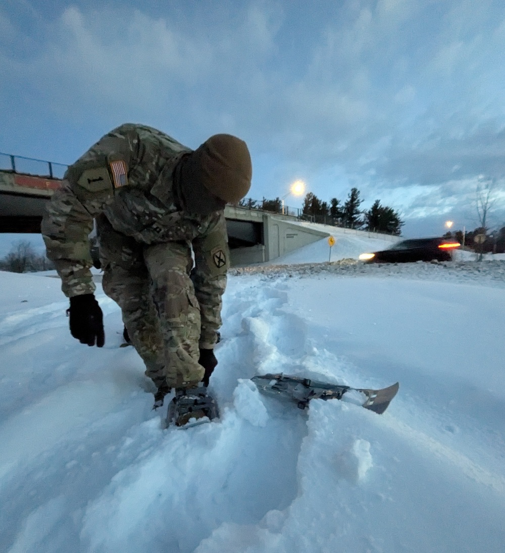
For my depth test, please say which of the surface at (188, 457) and the camouflage jacket is the farther object.
(1) the surface at (188, 457)
(2) the camouflage jacket
=> (2)
Where along the depth axis is the black glove located at (87, 320), counting from the camera?
(1) 2.44 m
(2) 0.68 m
(3) 4.63 m
(4) 1.29 m
=> (4)
Please tell me the depth of the camouflage pants as seen from the camera.
(1) 2.60 m
(2) 1.39 m
(3) 0.74 m
=> (2)
Find out if the surface at (201, 206) is farther than 2 m from the camera
(1) Yes
(2) No
=> (2)
Find the distance between the surface at (197, 171) and the camera.
(1) 1.28 m
(2) 2.37 m
=> (1)
